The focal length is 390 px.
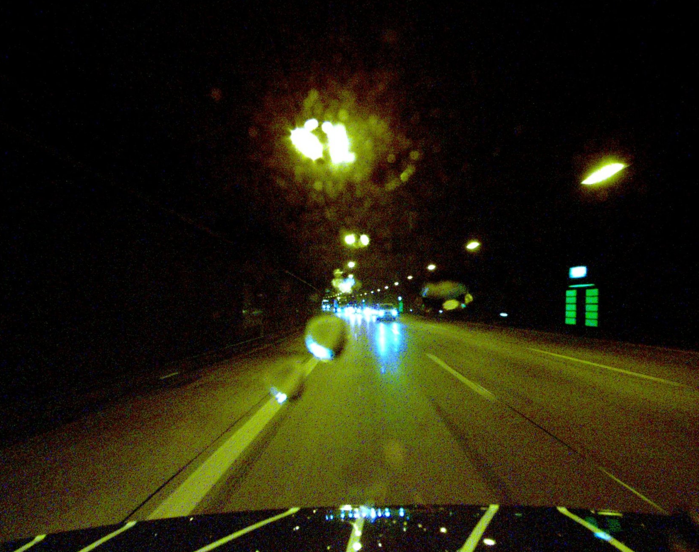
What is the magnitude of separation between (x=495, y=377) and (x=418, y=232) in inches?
386

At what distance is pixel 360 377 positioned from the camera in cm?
904

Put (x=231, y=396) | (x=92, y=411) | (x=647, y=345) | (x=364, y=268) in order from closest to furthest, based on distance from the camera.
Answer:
(x=92, y=411), (x=231, y=396), (x=647, y=345), (x=364, y=268)

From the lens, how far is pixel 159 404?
23.4 feet

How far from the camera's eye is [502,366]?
10193mm

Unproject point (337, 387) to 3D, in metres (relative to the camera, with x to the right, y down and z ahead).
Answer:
(-0.26, 2.38, 8.10)

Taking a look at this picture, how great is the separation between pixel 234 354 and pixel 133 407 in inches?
280

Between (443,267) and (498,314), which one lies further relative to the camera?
(443,267)

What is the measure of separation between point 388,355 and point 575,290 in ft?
38.5

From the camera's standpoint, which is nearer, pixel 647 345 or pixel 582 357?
pixel 582 357

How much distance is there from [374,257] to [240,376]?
17.9 m

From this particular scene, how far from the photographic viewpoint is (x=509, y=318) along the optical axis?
90.3 ft

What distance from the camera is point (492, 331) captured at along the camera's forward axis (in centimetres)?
2360

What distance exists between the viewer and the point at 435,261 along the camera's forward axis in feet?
92.0

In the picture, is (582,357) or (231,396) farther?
(582,357)

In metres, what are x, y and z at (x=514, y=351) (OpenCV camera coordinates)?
(5.87, 2.67, 13.33)

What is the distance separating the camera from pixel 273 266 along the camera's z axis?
71.5 ft

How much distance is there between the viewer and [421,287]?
61.3m

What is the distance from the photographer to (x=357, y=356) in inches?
516

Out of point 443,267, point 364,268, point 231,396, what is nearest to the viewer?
point 231,396

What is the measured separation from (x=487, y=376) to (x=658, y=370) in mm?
4286

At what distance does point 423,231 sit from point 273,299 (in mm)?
10420

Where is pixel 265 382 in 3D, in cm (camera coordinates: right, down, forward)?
(-199, 251, 903)
